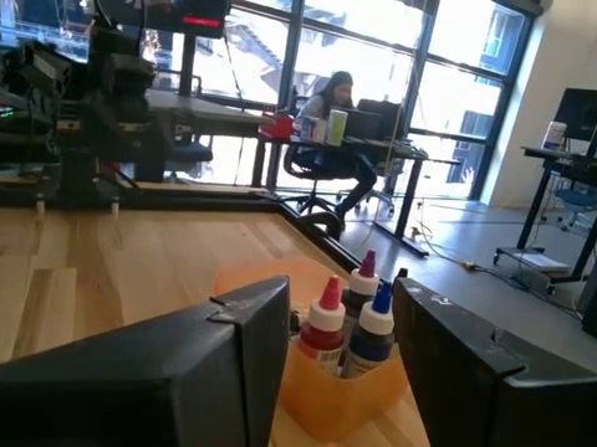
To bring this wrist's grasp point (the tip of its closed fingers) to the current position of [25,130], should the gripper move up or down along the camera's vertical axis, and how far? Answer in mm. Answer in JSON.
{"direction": "up", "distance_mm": 200}

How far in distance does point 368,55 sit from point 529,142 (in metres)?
2.20

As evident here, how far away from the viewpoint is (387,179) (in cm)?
363.7

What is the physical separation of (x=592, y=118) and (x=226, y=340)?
129.75 inches

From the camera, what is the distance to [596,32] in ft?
13.70

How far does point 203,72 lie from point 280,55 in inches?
27.48

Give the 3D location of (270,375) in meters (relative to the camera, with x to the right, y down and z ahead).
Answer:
(-0.006, 0.031, 0.082)

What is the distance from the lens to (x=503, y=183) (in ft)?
15.22

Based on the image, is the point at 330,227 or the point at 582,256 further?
the point at 582,256

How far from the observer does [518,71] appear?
4352 mm

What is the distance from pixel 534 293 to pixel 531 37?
3003 mm

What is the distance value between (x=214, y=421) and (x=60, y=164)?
71.3 centimetres

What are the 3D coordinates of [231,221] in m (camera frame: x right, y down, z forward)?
(-0.118, -0.003, 0.726)

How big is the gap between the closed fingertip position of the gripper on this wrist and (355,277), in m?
0.26

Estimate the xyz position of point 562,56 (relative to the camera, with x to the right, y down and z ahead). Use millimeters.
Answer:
(2832, -1792, 4223)

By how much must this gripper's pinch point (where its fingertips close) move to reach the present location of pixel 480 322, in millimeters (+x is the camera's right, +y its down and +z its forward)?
(21, 0, -33)

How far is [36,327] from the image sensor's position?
0.37 meters

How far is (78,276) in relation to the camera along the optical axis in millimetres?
467

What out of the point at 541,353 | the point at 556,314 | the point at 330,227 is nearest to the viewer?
the point at 541,353

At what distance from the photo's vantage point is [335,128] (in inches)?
99.93

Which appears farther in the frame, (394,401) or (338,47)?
(338,47)

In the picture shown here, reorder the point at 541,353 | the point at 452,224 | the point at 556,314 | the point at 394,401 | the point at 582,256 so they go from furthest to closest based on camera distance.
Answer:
the point at 452,224 → the point at 582,256 → the point at 556,314 → the point at 394,401 → the point at 541,353

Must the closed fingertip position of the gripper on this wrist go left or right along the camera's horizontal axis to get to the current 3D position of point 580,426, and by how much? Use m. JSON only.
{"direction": "right", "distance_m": 0.017}

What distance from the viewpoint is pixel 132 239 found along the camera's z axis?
587 millimetres

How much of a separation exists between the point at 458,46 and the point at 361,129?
215.8 centimetres

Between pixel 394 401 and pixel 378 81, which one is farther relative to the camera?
pixel 378 81

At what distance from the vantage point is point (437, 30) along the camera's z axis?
13.049ft
